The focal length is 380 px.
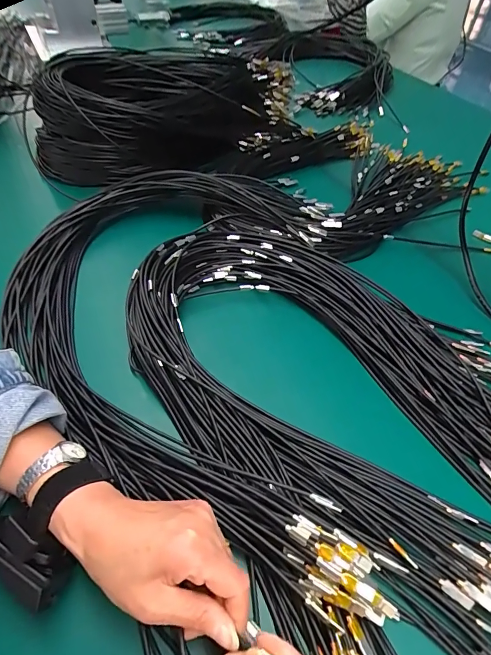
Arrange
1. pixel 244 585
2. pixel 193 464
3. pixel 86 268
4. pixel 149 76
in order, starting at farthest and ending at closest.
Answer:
pixel 149 76
pixel 86 268
pixel 193 464
pixel 244 585

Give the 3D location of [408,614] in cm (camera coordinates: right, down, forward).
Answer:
(12.1, 21.2, 27.9)

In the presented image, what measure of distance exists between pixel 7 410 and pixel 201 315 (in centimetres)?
24.0

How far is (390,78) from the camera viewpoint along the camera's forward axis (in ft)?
3.461

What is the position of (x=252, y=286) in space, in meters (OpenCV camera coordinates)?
(0.009, -0.052, 0.483)

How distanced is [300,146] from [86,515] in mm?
700

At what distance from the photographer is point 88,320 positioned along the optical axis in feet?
1.895

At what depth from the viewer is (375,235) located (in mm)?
566

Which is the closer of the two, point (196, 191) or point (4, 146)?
point (196, 191)

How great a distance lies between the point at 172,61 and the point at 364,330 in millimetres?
616

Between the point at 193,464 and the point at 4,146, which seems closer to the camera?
the point at 193,464

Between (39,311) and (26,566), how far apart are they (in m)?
0.276

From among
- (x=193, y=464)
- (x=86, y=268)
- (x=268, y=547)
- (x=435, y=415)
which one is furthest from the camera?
(x=86, y=268)

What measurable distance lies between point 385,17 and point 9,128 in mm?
1241

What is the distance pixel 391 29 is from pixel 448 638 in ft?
5.423

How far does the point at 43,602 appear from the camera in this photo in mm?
246

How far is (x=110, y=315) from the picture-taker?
583mm

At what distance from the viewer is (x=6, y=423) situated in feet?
0.916

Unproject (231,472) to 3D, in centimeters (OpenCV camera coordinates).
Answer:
(-1.1, 11.7, 30.6)

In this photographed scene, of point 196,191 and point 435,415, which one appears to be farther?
point 196,191

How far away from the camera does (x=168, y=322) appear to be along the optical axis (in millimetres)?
397

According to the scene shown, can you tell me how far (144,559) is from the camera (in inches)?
8.85

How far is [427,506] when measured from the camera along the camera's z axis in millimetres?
322
